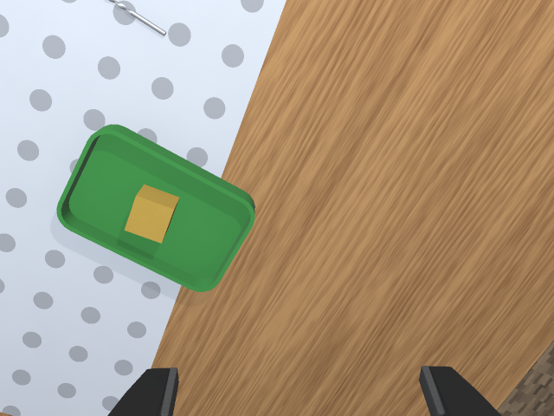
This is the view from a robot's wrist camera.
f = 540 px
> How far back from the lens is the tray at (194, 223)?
0.443 m
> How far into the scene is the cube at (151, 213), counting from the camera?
0.408 m
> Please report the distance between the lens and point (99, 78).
0.407 m
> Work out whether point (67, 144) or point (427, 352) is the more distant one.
Point (427, 352)
